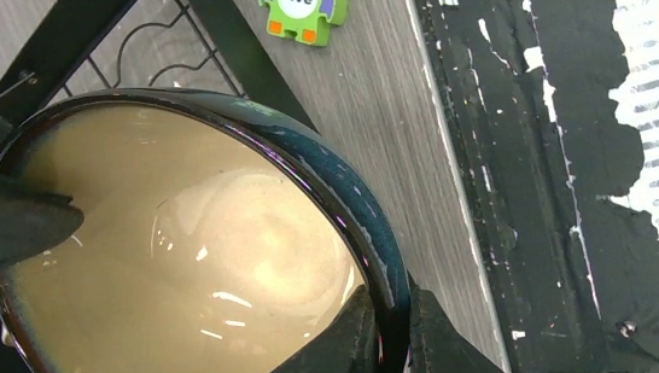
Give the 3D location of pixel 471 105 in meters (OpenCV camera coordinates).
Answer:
(0.089, -0.050, 0.322)

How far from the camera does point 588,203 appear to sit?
0.297 meters

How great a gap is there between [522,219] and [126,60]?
31.7 cm

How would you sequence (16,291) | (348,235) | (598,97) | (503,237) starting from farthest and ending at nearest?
(503,237), (598,97), (16,291), (348,235)

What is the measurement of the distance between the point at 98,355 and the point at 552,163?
0.256 m

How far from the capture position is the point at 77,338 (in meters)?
0.177

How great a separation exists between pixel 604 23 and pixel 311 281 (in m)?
0.222

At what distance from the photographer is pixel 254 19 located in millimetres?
381

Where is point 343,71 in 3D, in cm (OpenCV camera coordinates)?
(1.1, -7.6, 35.8)

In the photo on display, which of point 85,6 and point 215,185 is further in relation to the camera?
point 85,6

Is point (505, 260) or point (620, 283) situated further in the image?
point (505, 260)

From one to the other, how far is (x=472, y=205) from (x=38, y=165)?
251 millimetres

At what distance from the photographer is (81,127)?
0.471 feet

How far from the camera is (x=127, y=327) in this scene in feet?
0.606

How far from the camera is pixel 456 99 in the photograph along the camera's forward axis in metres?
0.326

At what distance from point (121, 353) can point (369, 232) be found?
0.112 m

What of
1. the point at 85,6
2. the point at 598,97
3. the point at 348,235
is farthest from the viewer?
the point at 85,6

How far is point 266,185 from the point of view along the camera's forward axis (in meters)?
0.179

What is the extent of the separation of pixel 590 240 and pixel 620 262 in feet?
0.073

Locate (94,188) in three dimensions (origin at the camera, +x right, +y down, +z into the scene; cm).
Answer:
(-6.9, 0.1, 16.6)

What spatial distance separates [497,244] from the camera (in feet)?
1.081

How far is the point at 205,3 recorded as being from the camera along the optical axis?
33.1 centimetres

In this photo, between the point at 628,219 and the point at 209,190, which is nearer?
the point at 209,190
